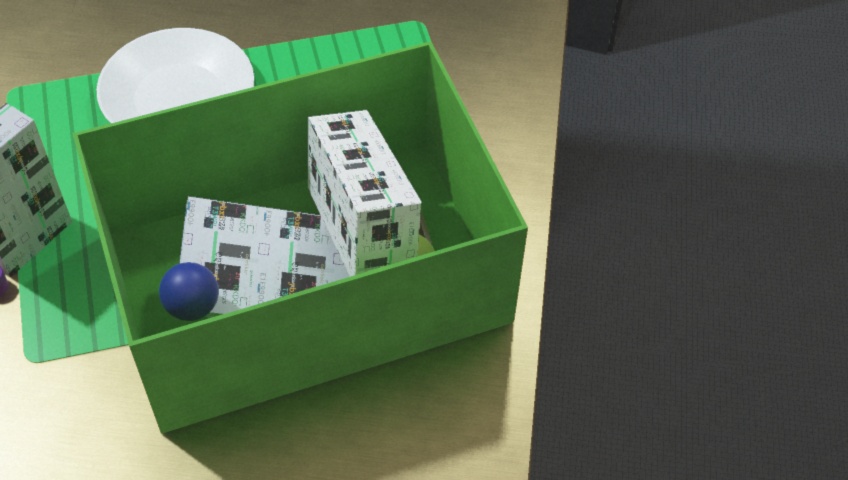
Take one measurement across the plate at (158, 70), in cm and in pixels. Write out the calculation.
Physical size: about 17.6 cm
Endpoints: (97, 86), (240, 50)
Apparent size = sqrt((240 - 97)^2 + (86 - 50)^2) = 147 px
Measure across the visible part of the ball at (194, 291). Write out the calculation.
Physical size: about 5.5 cm
Endpoints: (159, 291), (218, 291)
Apparent size = 218 - 159 = 59 px
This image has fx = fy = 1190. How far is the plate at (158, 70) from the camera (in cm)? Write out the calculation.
Distance from the camera = focal length * physical size / apparent size = 1190 * 17.6 / 147 = 142.5 cm
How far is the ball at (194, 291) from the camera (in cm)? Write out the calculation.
Distance from the camera = focal length * physical size / apparent size = 1190 * 5.5 / 59 = 110.9 cm
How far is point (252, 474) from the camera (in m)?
1.160
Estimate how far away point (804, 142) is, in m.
2.422
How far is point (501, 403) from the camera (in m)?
1.209
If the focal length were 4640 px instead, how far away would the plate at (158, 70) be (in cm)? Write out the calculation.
Distance from the camera = focal length * physical size / apparent size = 4640 * 17.6 / 147 = 555.5 cm
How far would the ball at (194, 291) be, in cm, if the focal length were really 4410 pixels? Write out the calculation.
Distance from the camera = focal length * physical size / apparent size = 4410 * 5.5 / 59 = 411.1 cm
